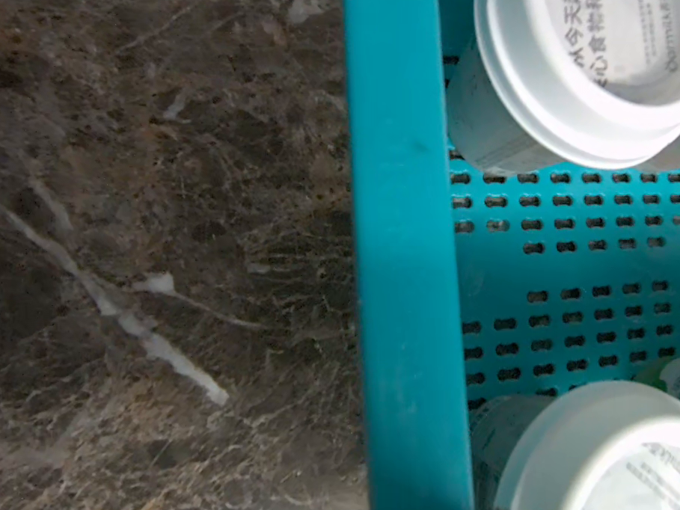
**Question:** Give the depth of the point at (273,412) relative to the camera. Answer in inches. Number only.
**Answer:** 7.0

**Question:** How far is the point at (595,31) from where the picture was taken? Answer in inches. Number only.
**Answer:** 4.8

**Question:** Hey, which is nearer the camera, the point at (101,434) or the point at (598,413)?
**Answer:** point at (598,413)

